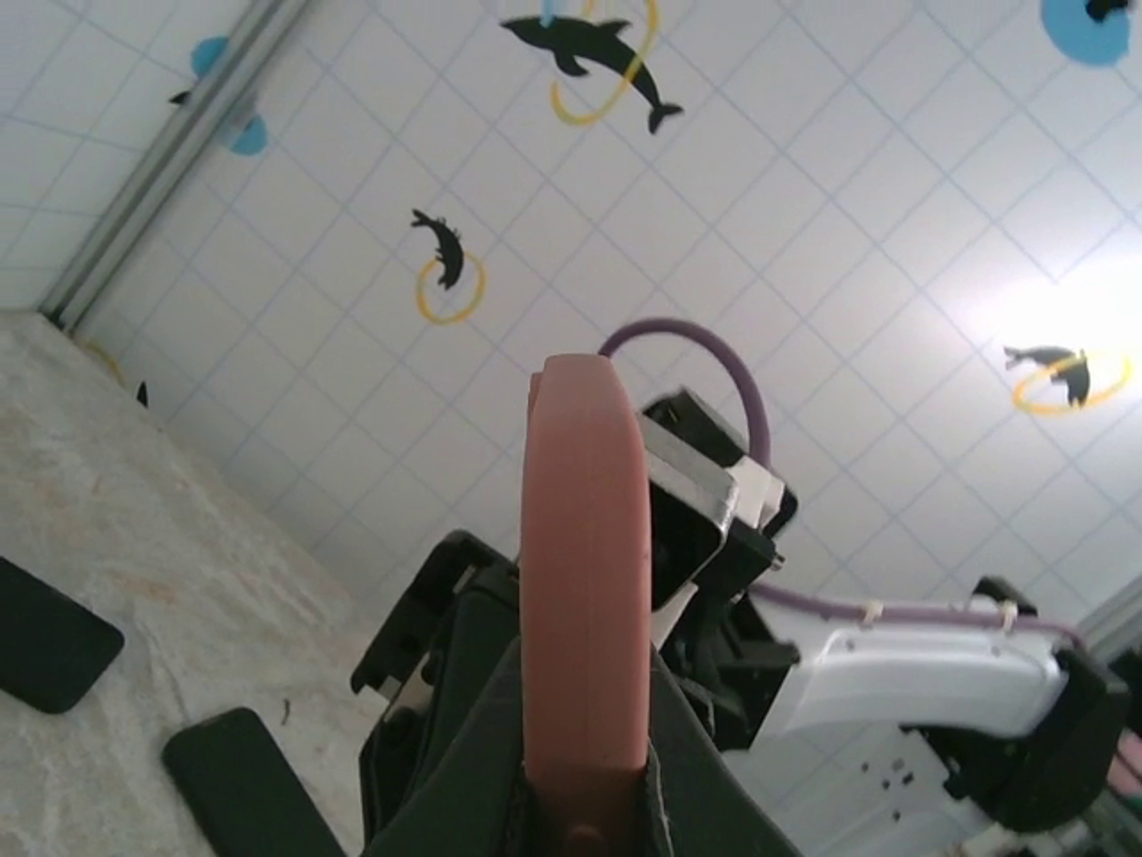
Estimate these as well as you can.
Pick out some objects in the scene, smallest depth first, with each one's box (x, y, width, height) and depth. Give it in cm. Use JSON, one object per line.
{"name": "black smartphone", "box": [0, 557, 125, 157], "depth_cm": 43.5}
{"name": "black smartphone", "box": [162, 707, 182, 150], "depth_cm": 45.3}

